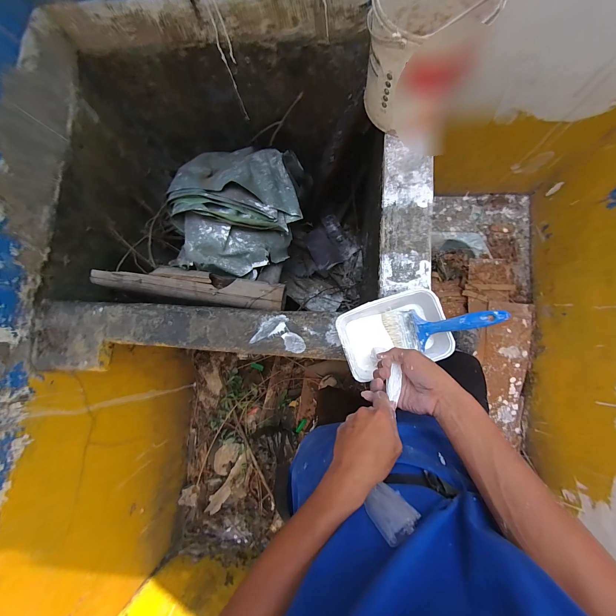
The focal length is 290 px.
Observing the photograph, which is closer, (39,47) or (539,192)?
(39,47)

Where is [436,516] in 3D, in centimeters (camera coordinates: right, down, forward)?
(13.5, 21.9, 29.9)

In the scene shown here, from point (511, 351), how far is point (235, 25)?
1.367 meters

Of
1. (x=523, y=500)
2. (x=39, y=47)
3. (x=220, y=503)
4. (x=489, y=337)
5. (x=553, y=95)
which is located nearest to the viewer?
(x=523, y=500)

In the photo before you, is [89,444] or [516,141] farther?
[516,141]

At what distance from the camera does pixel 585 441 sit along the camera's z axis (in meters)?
0.896

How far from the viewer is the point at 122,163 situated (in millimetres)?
884

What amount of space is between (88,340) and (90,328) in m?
0.025

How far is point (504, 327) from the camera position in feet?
3.741

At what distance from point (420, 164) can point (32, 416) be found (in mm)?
1011

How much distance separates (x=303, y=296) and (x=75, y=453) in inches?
31.61

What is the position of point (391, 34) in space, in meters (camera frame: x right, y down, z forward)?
(0.119, -0.392, 0.409)

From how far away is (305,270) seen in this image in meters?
1.224

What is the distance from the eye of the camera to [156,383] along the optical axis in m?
1.080

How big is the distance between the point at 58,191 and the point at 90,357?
1.351 feet

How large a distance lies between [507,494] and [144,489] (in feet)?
3.925

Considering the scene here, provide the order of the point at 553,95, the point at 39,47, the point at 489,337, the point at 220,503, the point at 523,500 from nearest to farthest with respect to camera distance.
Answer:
the point at 523,500 → the point at 39,47 → the point at 553,95 → the point at 489,337 → the point at 220,503

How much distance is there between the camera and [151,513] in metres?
1.094

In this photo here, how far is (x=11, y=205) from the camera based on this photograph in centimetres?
59.0

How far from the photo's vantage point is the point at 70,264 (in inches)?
28.12

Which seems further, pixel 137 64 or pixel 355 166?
pixel 355 166

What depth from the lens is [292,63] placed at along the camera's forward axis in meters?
0.718

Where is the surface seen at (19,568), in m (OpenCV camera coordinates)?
(-0.649, 0.586, 0.641)
